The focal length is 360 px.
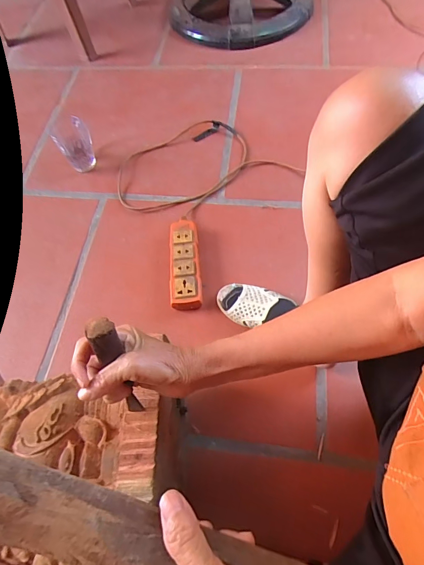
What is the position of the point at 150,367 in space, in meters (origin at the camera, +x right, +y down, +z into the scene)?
(-0.058, 0.080, 0.339)

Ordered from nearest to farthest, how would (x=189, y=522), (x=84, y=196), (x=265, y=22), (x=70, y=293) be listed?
(x=189, y=522) → (x=70, y=293) → (x=84, y=196) → (x=265, y=22)

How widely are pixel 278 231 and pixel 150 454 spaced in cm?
55.6

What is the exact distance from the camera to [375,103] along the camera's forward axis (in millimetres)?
308

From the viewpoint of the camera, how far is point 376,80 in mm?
318

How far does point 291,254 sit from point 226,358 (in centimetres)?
47.2

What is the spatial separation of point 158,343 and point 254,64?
104.6cm

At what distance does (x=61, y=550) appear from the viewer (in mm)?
235

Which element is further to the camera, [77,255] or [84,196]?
[84,196]

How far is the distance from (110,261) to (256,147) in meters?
0.47

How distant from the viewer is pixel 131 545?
0.771 feet

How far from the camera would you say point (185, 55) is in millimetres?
1134

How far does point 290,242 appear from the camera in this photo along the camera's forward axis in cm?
79.8

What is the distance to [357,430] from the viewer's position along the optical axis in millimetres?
584

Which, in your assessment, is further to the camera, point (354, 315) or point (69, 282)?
point (69, 282)

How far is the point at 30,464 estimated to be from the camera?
10.07 inches

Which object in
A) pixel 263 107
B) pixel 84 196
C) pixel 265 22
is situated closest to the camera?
pixel 84 196

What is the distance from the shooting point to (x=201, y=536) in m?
0.23

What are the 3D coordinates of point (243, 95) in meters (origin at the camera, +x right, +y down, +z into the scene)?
(0.089, -0.537, 1.029)

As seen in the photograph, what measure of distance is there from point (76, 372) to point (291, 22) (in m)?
1.28

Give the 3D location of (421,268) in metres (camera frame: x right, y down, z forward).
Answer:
(0.180, -0.012, 0.309)

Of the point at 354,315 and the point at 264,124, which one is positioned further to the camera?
the point at 264,124

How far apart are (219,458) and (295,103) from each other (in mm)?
916
